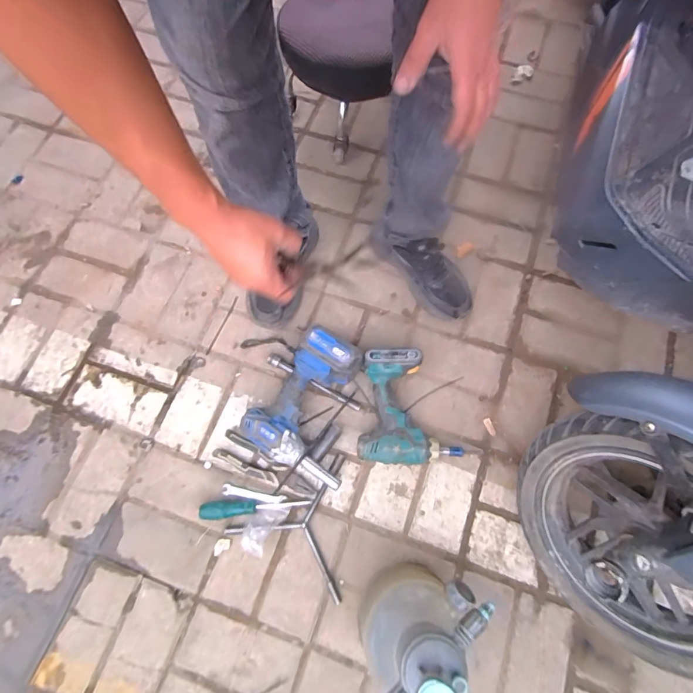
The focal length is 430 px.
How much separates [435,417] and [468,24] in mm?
601

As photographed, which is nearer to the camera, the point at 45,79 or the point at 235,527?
the point at 45,79

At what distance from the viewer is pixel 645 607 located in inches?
24.02

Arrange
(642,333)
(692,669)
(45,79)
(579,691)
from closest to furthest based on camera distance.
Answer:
(45,79) → (692,669) → (579,691) → (642,333)

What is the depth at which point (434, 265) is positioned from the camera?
81.9cm

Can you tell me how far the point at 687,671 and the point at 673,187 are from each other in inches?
25.09

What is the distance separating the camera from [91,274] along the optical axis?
91.8cm

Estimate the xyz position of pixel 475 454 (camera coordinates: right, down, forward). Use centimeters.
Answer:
(23.4, 19.7, 78.3)

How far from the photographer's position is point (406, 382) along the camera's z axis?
0.84 meters

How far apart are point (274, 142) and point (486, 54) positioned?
0.31 meters

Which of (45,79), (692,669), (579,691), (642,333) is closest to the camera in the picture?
(45,79)

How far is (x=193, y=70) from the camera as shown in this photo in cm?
46.2

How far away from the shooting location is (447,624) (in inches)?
21.14

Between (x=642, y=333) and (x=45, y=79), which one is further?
(x=642, y=333)

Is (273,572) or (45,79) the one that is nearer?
(45,79)

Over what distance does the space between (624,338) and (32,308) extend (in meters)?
1.21

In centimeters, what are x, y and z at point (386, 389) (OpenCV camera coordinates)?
(7.4, 7.8, 78.9)

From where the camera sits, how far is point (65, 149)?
1.05m

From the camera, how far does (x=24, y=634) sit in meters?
0.69

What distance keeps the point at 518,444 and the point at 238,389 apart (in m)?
0.54

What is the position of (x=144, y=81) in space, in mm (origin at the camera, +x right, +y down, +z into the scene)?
(-156, -205, 333)

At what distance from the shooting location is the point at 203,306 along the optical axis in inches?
35.19

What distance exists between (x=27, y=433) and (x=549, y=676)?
98.6 centimetres
